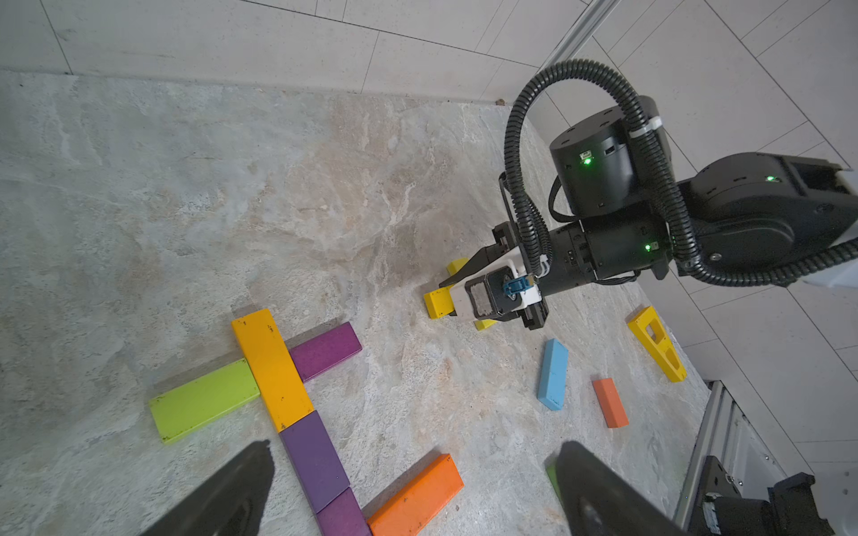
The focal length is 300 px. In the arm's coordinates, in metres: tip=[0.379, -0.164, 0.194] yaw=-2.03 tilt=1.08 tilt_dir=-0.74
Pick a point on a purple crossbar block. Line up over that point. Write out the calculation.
Purple crossbar block: at (329, 349)
Where the gripper would land: (316, 466)
Gap right in the image ~ -0.004 m
Gap up in the image ~ 0.083 m
Image right, in the arm's axes = (cos(yaw), sin(yaw)) = (cos(-2.03), sin(-2.03)) = (-0.443, -0.896)
Image up, in the arm's axes = (-sin(yaw), cos(yaw)) = (0.896, -0.443)
Move = gap right * image right + gap up * image up = -0.004 * (-0.443, -0.896) + 0.083 * (0.896, -0.443) = (0.076, -0.033) m
Goal = tip + move = (0.379, -0.164) + (0.076, -0.033) = (0.455, -0.197) m
Distance to move = sqrt(0.076**2 + (-0.033)**2) = 0.083 m
Lined up already (within 0.02 m)? 0.083 >= 0.02, so no
